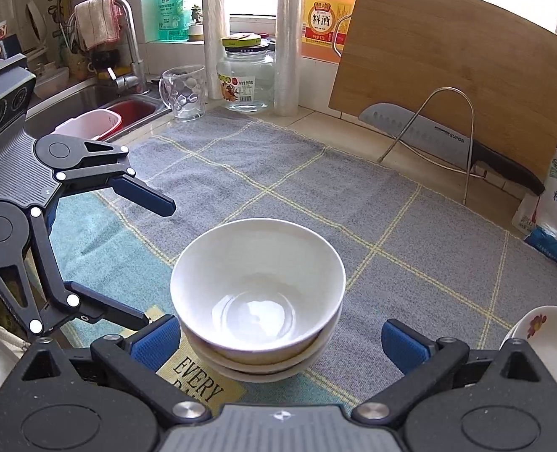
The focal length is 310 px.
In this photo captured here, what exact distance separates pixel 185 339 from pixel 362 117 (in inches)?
15.44

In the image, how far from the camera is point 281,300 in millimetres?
232

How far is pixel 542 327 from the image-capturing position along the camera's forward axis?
21.3 centimetres

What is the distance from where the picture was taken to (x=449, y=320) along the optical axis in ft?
0.854

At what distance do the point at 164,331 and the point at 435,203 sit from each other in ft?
1.270

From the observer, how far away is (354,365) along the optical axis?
231 mm

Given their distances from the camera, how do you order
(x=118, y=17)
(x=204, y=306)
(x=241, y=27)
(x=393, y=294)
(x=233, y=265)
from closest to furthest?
1. (x=204, y=306)
2. (x=233, y=265)
3. (x=393, y=294)
4. (x=118, y=17)
5. (x=241, y=27)

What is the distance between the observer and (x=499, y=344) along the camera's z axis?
235 millimetres

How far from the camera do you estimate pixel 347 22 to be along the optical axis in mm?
458

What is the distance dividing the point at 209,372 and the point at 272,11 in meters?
0.787

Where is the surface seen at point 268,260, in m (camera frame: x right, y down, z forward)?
(-0.008, 0.026, 0.238)

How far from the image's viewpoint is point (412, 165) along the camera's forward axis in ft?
1.510

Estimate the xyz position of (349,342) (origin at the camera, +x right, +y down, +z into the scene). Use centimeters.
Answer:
(6.0, 9.7, 24.7)

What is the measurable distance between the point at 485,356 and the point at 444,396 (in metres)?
0.038

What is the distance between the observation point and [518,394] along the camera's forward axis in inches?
1.71

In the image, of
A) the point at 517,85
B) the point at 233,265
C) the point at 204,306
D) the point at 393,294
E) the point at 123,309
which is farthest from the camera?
the point at 517,85

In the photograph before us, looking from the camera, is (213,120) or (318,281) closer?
(318,281)

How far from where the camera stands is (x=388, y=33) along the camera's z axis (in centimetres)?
38.6

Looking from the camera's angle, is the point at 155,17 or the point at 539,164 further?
the point at 155,17

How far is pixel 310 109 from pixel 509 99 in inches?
15.04

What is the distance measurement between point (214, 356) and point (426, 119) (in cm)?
40.4

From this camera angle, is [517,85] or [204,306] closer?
[204,306]

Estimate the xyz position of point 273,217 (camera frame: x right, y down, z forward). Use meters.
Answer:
(-0.005, -0.010, 0.360)
